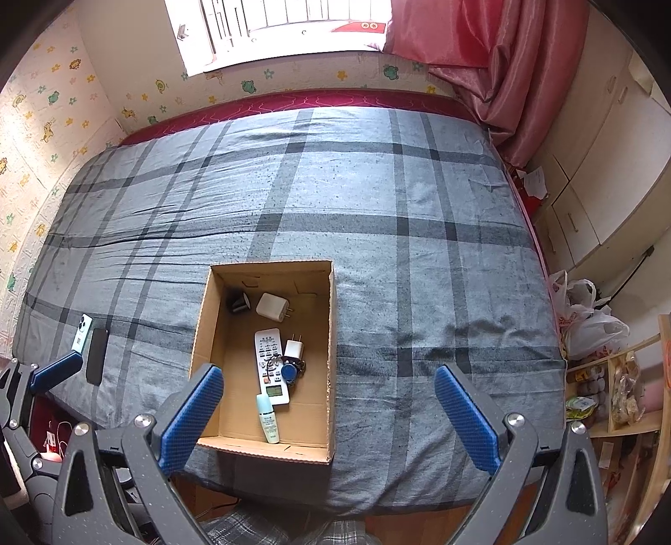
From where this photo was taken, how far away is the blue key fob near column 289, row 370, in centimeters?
Roughly 41.4cm from the viewpoint.
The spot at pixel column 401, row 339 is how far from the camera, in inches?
The camera is 17.6in from the spot at pixel column 401, row 339.
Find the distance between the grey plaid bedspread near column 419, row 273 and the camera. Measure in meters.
About 0.500m from the camera.
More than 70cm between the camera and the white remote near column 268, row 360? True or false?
false
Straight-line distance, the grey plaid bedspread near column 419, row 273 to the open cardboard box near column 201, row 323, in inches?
Just about 16.4in.
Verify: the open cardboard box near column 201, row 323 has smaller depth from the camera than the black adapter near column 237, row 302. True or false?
true
